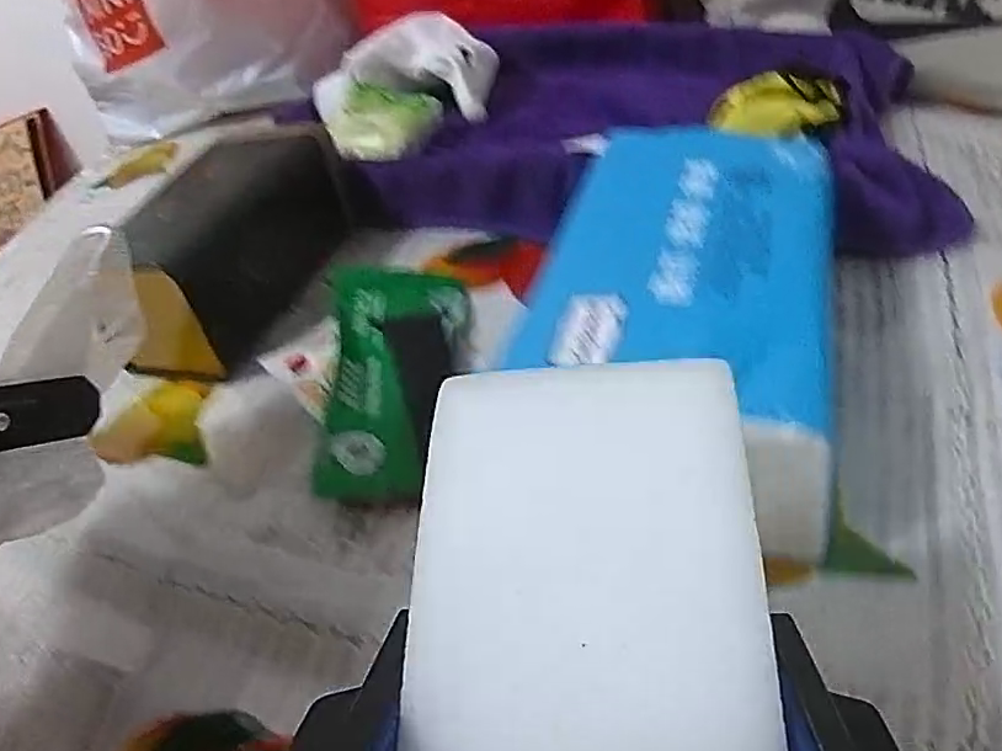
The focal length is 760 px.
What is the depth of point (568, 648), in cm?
10.0
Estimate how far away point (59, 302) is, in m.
0.192
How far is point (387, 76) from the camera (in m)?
0.423
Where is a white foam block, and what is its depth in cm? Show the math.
Pixel: (592, 585)
Opposite edges: (409, 639), (768, 617)
Size in the image = sqrt((768 - 409)^2 + (639 - 617)^2) = 360 px
Actual size ≈ 5.0 cm
Depth = focal length * actual size / size in the image = 760 * 5.0 / 360 = 10.6 cm
